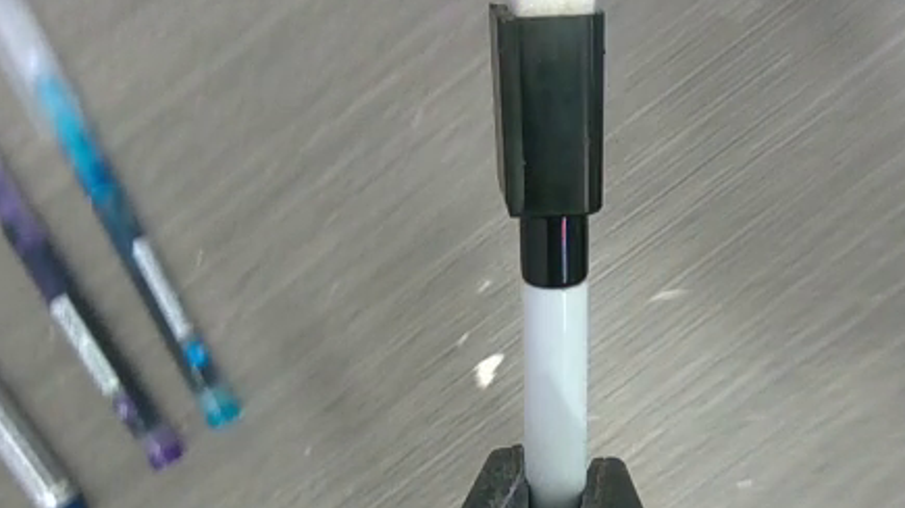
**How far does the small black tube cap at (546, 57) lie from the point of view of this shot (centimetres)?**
8.8 centimetres

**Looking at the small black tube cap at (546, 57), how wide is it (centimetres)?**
1.2 centimetres

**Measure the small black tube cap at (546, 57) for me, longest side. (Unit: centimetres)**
2.2 centimetres

